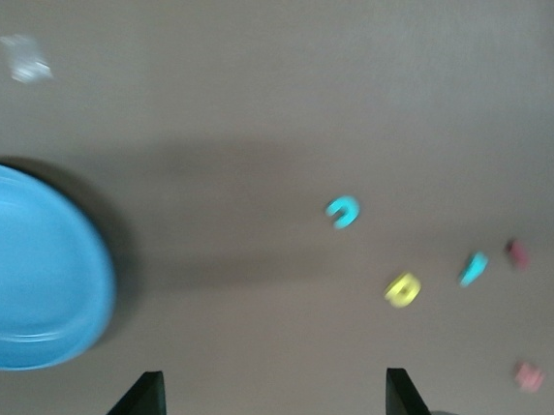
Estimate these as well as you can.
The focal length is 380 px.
Aligning with the blue plate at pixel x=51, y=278. Lateral correction? Vertical correction (cm)? Answer: 22.4 to the left; 0.7 up
what's the forward distance to the blue plate from the fingertips along the gripper's axis
(Unit: cm) Just the number. Answer: 18.5
